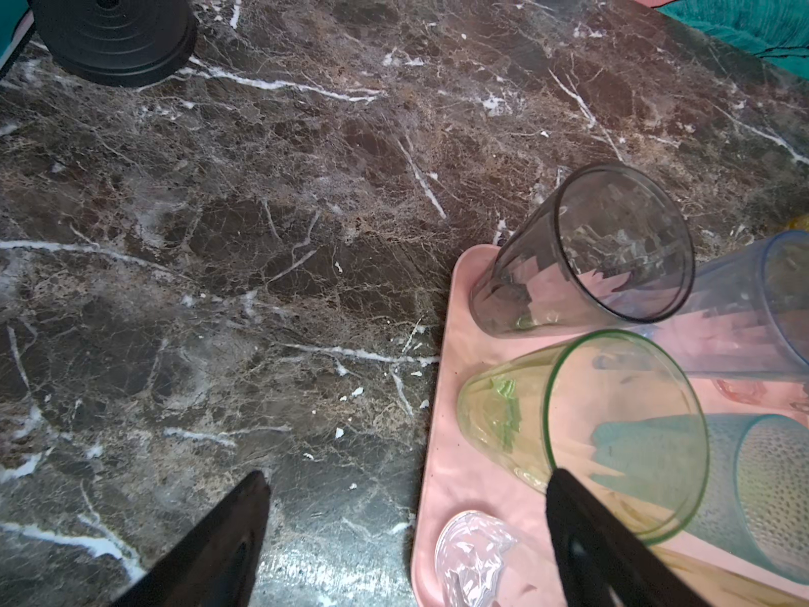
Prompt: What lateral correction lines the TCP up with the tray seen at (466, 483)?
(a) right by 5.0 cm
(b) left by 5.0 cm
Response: a

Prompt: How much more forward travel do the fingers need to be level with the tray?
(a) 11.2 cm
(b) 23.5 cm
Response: a

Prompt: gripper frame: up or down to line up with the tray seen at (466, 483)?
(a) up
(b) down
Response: b

